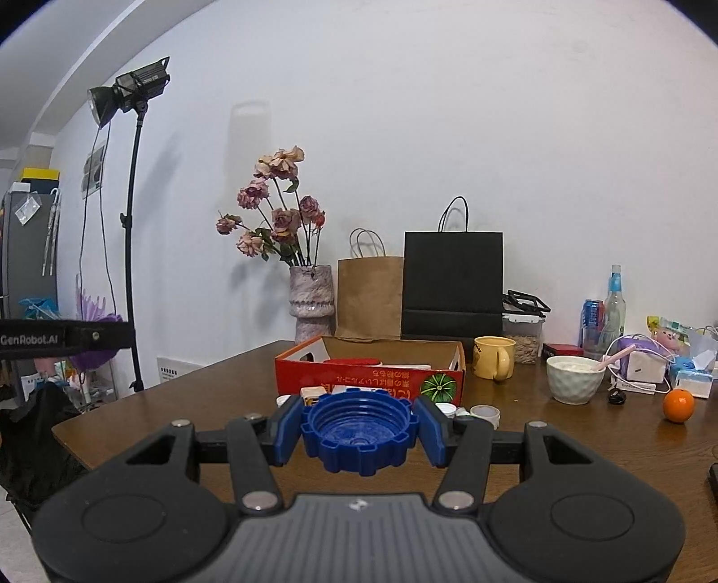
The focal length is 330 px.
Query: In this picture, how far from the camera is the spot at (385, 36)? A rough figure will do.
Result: 83 centimeters
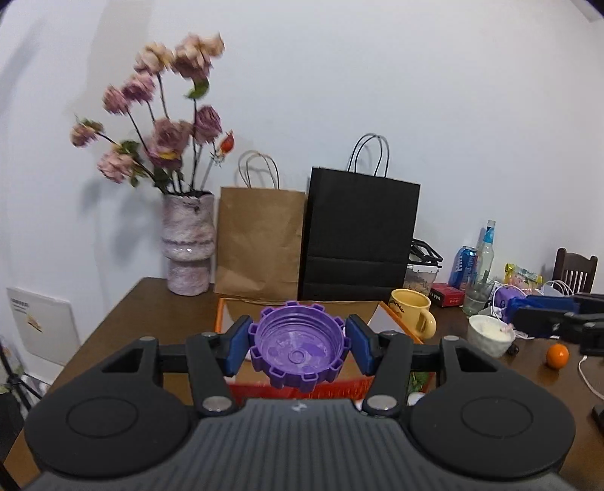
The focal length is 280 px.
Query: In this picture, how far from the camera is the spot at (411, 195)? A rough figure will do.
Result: 62 centimeters
